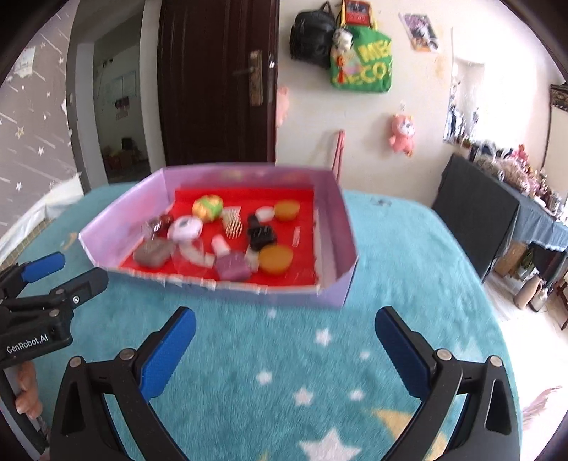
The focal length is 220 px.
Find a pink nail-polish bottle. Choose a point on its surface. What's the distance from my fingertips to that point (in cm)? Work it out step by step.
Where the fingertips would meet: at (286, 305), depth: about 12.9 cm
Pink nail-polish bottle: at (231, 266), depth: about 21.4 cm
Forward = object depth - fingertip depth = 21.4 - 12.9 = 8.5 cm
Right of the fingertips: about -5.5 cm
Down from the fingertips: about -1.6 cm
Straight-line distance = sqrt(forward^2 + right^2 + down^2) = sqrt(8.5^2 + (-5.5)^2 + (-1.6)^2) = 10.2 cm
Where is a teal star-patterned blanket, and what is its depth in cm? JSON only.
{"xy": [283, 383], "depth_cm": 14.1}
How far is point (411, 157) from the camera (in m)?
1.079
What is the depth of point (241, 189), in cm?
34.1
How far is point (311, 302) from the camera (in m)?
0.184
